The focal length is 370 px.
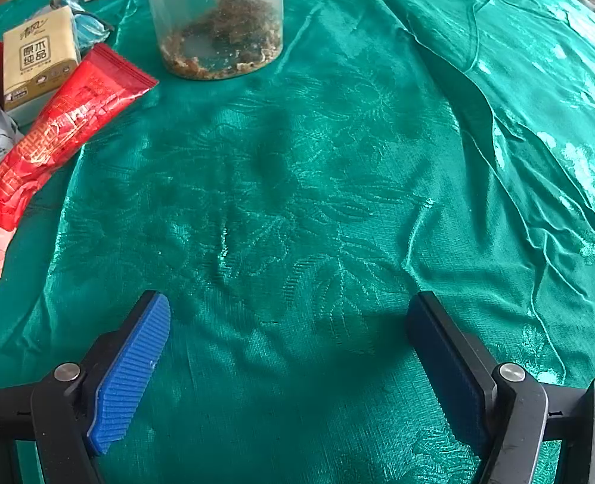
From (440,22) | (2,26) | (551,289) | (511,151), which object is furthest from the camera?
(2,26)

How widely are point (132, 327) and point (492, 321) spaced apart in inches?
4.71

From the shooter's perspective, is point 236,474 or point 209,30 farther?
point 209,30

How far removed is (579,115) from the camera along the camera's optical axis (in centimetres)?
19.4

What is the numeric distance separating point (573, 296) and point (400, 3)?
27.7cm

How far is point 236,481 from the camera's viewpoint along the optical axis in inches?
3.65

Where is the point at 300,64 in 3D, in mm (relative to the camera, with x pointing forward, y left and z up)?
(206, -3, 107)

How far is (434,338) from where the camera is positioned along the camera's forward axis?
95 millimetres

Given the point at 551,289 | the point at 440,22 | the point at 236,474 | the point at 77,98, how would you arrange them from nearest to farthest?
the point at 236,474 < the point at 551,289 < the point at 77,98 < the point at 440,22

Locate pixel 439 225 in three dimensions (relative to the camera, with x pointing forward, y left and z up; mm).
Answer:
(143, -58, 6)

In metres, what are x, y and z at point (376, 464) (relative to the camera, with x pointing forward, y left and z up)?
(0.096, -0.024, -0.068)

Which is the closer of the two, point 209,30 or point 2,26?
point 209,30

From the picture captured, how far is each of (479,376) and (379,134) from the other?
0.428ft

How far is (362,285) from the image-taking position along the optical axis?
0.13 meters

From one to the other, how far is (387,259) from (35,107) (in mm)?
213

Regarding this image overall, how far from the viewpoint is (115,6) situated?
27.9cm

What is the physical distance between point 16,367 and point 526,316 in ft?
0.64

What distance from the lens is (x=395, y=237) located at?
14.0 cm

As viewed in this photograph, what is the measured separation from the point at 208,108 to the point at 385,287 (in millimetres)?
129

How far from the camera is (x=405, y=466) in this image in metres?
0.10

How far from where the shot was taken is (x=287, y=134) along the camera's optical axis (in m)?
0.17

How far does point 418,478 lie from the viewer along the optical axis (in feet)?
0.30

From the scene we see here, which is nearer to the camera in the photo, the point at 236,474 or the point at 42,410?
the point at 42,410
